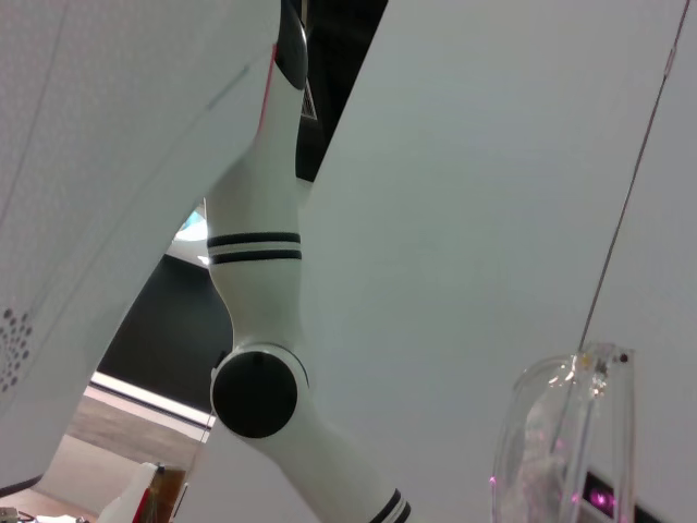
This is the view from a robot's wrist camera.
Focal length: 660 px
Point (273, 123) and point (387, 117): how much farther off is the second one?
Point (387, 117) is farther by 435 mm.
Estimate the camera's range to the white robot limb at (263, 327).
Close to 446 mm.
From the camera, how far is point (513, 239)?
It's 828 mm away.
What distance is point (487, 325) from the camera at?
It's about 795 mm away.
Which one is closer to the lens, point (635, 59) or point (114, 378), in this image?
Point (635, 59) is nearer the lens.
Depth of point (439, 371) from the viewer?
I'd estimate 782 mm.
Tell me how far it is between the white robot limb at (263, 327) and point (114, 378).
Roughly 4582 mm in a straight line.
